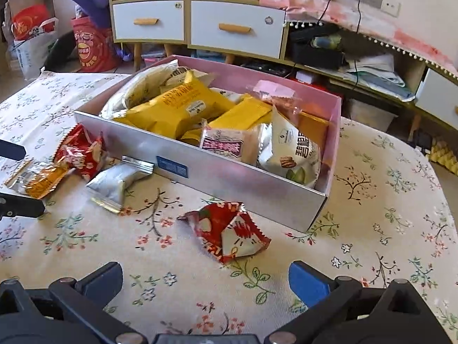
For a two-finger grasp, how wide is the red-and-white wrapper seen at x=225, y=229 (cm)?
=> 3.7
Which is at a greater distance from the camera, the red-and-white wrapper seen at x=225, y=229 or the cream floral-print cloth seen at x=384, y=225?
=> cream floral-print cloth
